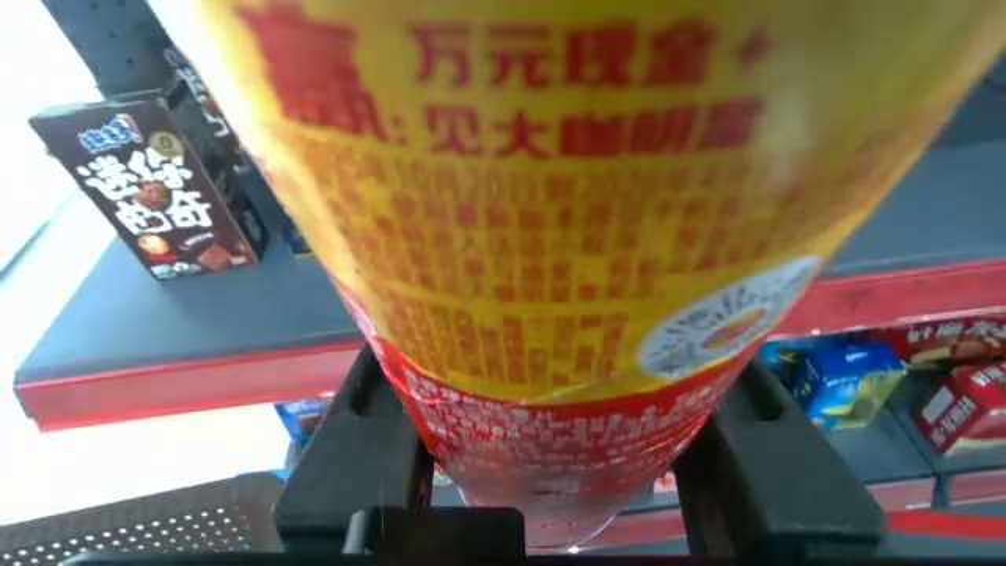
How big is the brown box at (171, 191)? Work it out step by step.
True size ≈ 14.4 cm
Endpoints: (105, 101), (227, 267)
Size in pixels = √((227 − 105)² + (267 − 101)²) = 206 px
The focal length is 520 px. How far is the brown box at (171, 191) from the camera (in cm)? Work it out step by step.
Distance from the camera = focal length × true size ÷ size in pixels = 520 × 14.4 ÷ 206 = 36.3 cm
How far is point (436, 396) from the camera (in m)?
0.062
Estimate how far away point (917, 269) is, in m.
0.362
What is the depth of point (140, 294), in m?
0.415
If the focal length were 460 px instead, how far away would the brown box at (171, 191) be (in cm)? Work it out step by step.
Distance from the camera = focal length × true size ÷ size in pixels = 460 × 14.4 ÷ 206 = 32.2 cm
